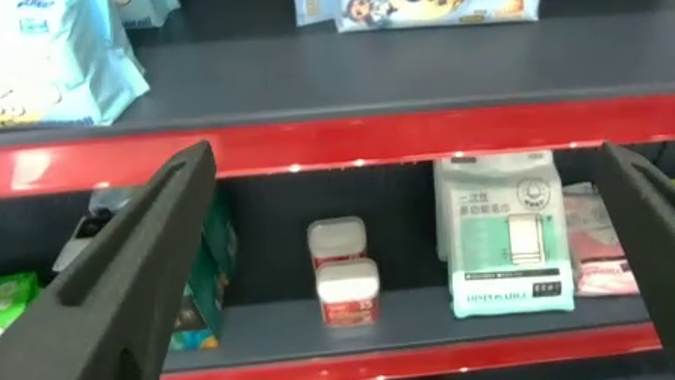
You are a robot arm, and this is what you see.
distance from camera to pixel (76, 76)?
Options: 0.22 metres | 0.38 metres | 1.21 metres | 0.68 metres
0.38 metres
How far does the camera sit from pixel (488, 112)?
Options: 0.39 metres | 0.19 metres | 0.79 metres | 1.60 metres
0.39 metres
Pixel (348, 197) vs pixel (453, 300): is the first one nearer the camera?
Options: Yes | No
No
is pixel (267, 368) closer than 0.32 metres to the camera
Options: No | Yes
No
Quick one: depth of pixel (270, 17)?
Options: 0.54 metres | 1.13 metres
0.54 metres
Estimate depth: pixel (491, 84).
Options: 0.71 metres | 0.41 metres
0.41 metres
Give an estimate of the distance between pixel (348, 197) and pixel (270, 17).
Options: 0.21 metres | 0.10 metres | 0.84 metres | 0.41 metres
0.41 metres
